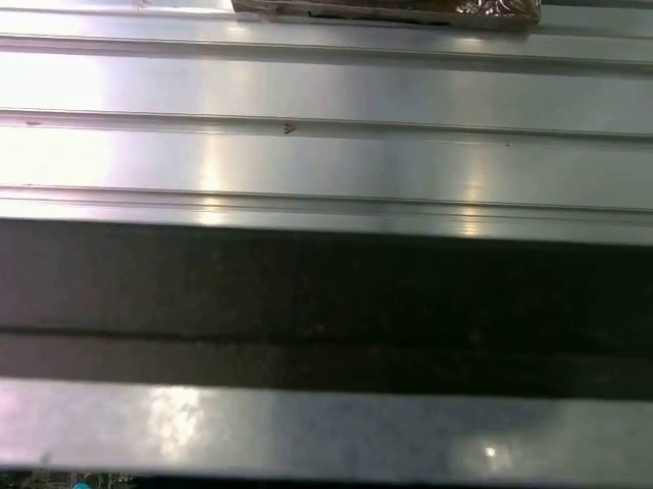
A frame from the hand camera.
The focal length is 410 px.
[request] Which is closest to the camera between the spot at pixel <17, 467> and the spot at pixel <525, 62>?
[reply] the spot at pixel <17, 467>
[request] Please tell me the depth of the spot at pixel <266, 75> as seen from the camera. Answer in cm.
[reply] 21.2 centimeters
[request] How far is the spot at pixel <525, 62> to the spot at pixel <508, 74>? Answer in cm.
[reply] 1.1 centimeters
